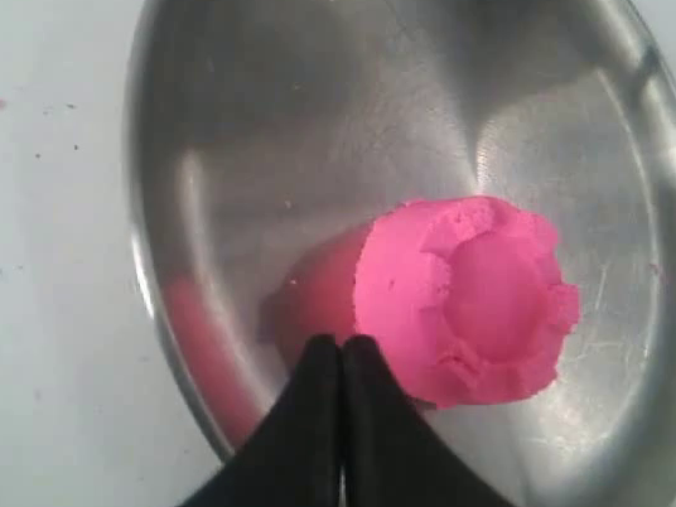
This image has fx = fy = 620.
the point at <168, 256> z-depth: 0.17 meters
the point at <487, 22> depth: 0.24 meters
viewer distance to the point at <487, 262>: 0.18 meters
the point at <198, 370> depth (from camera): 0.16 meters
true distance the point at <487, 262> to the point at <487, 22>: 0.11 meters
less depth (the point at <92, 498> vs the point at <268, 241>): the point at <92, 498>
